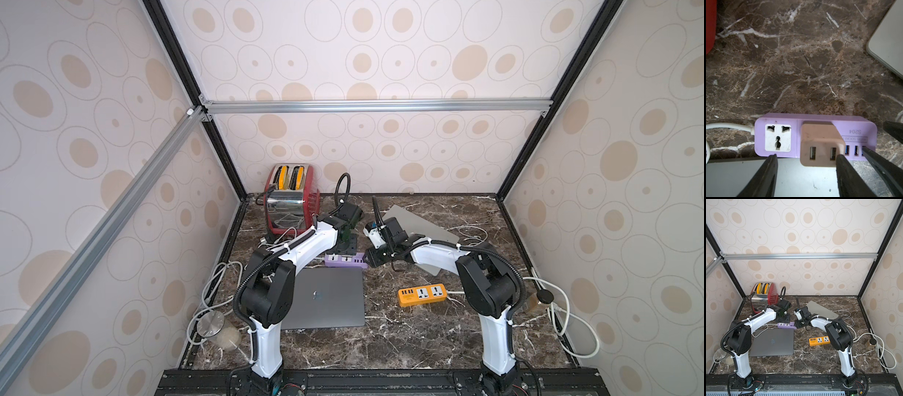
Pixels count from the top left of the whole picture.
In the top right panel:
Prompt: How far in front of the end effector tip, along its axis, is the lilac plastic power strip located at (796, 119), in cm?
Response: about 5.3cm

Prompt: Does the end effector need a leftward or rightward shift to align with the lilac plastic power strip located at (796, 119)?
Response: left

